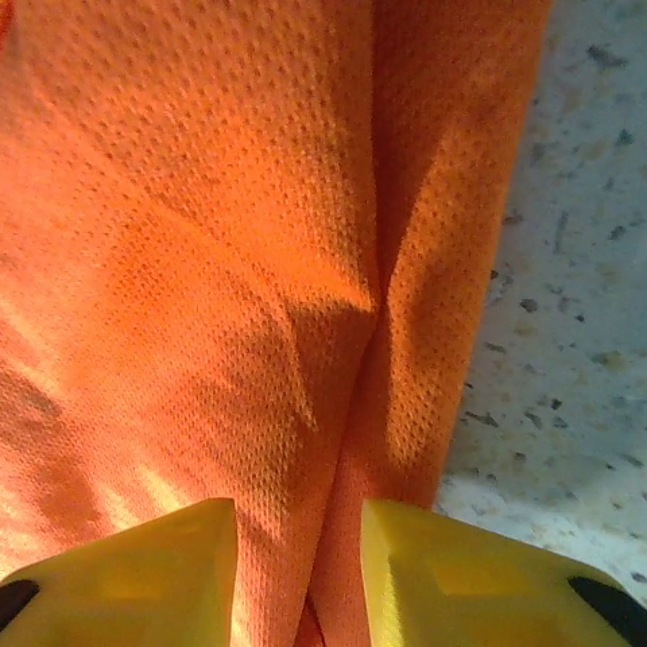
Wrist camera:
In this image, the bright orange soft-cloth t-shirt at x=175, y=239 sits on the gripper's left.
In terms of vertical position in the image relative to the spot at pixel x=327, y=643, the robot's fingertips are further up.
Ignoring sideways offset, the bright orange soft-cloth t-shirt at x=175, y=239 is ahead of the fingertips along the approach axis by 2.3 centimeters.
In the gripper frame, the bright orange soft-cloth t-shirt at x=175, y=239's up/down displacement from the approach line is 4.5 centimeters up.
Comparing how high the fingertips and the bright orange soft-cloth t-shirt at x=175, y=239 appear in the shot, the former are lower.
